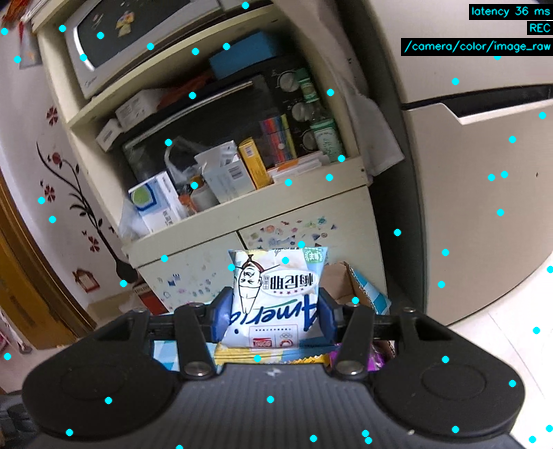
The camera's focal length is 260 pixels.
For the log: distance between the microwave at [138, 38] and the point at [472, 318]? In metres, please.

1.019 meters

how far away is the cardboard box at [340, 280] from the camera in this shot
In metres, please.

0.414 meters

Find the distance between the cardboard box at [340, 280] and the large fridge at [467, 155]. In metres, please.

0.308 meters

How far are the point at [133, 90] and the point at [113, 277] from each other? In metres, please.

1.040 meters

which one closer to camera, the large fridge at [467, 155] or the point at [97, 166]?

the large fridge at [467, 155]

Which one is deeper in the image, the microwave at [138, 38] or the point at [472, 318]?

the point at [472, 318]

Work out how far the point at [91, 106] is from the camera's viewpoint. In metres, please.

0.373 meters

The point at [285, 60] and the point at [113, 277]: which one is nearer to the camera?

the point at [285, 60]

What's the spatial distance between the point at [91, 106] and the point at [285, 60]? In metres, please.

0.401 meters

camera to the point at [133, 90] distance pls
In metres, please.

0.426 meters

